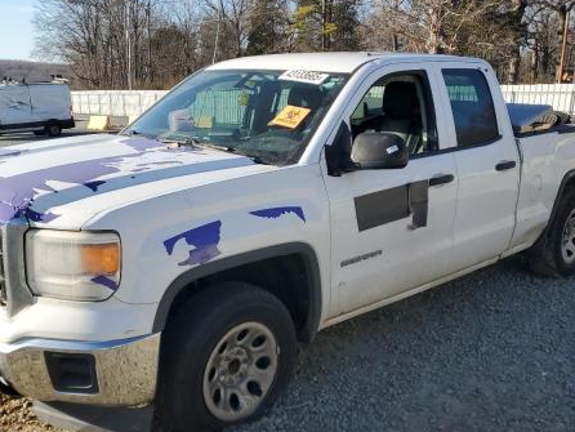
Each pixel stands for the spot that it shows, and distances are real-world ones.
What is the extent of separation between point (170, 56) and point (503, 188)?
70.9 meters

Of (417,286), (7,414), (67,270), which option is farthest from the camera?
(417,286)

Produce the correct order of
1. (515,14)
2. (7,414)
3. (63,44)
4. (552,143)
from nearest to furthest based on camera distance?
1. (7,414)
2. (552,143)
3. (515,14)
4. (63,44)

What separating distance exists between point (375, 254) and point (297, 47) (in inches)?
2054

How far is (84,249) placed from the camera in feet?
8.60

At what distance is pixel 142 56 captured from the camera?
241ft

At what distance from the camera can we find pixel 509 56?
42470mm

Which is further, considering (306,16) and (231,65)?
(306,16)

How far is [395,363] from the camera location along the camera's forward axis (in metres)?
4.14

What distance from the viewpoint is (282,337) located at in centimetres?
333

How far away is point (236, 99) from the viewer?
13.8ft

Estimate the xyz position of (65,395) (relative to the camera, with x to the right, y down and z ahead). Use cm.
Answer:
(-96, 78, 274)

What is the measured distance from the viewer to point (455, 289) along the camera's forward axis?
553 cm

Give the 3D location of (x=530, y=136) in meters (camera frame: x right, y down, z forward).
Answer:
(1.90, -0.62, 5.11)

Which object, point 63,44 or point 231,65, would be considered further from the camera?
point 63,44

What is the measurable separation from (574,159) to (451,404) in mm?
2885

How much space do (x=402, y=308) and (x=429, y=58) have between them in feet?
6.24

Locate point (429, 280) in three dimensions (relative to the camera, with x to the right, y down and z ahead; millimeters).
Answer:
(948, 430, 4302)

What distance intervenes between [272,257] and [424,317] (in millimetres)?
2082

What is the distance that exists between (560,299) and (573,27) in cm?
5791

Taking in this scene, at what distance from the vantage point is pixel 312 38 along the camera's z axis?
52126 mm

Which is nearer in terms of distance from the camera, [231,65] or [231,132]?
[231,132]

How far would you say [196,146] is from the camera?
3.77 meters
